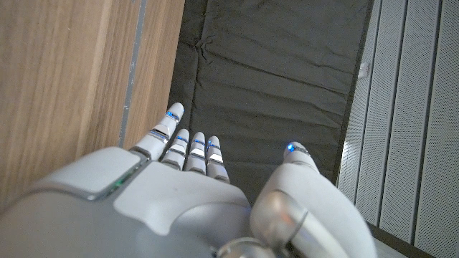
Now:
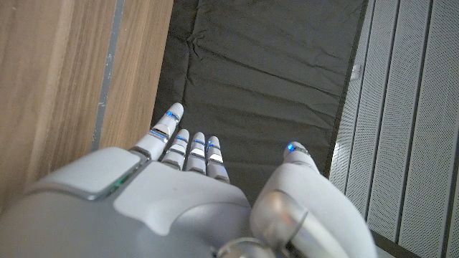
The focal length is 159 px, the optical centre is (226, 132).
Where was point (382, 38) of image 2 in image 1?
[391, 34]
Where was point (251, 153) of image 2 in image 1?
[259, 153]
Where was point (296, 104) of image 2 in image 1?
[303, 103]
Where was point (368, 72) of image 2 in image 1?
[377, 69]
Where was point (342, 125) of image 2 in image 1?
[351, 124]
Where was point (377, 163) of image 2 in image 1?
[389, 162]
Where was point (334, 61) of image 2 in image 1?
[341, 60]
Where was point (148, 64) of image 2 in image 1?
[162, 70]
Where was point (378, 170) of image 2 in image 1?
[390, 169]
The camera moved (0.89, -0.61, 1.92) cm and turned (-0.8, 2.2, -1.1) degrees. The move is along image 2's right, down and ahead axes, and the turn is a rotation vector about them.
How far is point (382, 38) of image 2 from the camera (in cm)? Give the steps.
In image 1: (391, 34)
Lens distortion: small, but non-square pixels can throw off triangulation
Depth ≈ 134.3 cm
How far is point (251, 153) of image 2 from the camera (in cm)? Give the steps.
In image 1: (259, 153)
Lens distortion: small
Without the rotation = (259, 153) rotated by (0.8, -2.2, 1.1) degrees = (252, 151)
Shift in y = 151 - 153 = -2 px, too small to triangulate
Depth ≈ 69.5 cm
